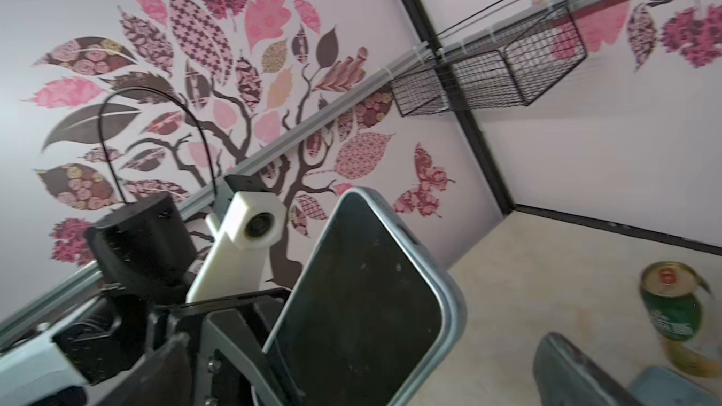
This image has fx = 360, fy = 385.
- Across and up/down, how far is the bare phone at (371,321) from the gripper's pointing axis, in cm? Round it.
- Right 1 cm / down 4 cm
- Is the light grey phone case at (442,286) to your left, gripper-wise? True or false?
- False
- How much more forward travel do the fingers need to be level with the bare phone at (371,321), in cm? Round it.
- Approx. 4 cm
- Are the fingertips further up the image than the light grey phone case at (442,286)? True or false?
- False
